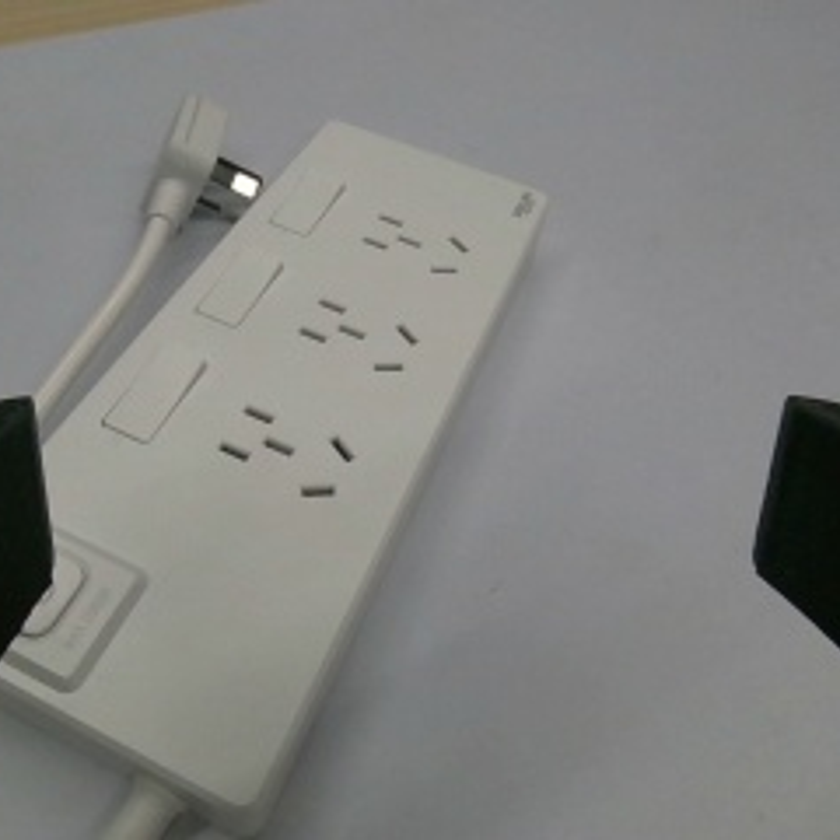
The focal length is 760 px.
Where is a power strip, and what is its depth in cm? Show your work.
Location: (236, 456)
Edge pixels: (104, 381), (399, 520)
Size in the image = sqrt((399 - 104)**2 + (520 - 381)**2) = 326 px
Physical size ~ 8.4 cm
Depth = focal length * physical size / size in the image = 760 * 8.4 / 326 = 19.6 cm
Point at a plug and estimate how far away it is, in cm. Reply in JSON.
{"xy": [201, 180], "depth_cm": 25.0}
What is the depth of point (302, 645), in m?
0.162
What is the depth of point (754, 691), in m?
0.188
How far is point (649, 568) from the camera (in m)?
0.205
